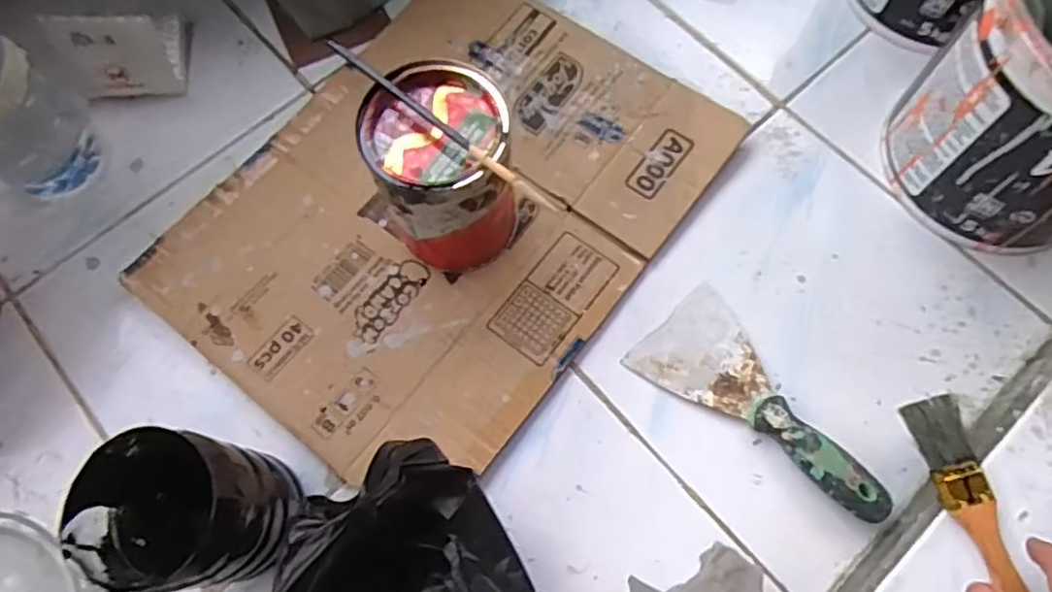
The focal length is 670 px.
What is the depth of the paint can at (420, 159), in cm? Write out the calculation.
Edges: (444, 60), (445, 272)
Actual span parallel to the image plane ~ 15.8 cm
Span in the image = sqrt((445 - 444)**2 + (272 - 60)**2) = 212 px
Depth = focal length * actual span / span in the image = 670 * 15.8 / 212 = 49.9 cm
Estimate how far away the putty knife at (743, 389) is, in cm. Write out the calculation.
Edges: (671, 312), (881, 522)
Actual span parallel to the image plane ~ 21.7 cm
Span in the image = sqrt((881 - 671)**2 + (522 - 312)**2) = 297 px
Depth = focal length * actual span / span in the image = 670 * 21.7 / 297 = 49.0 cm
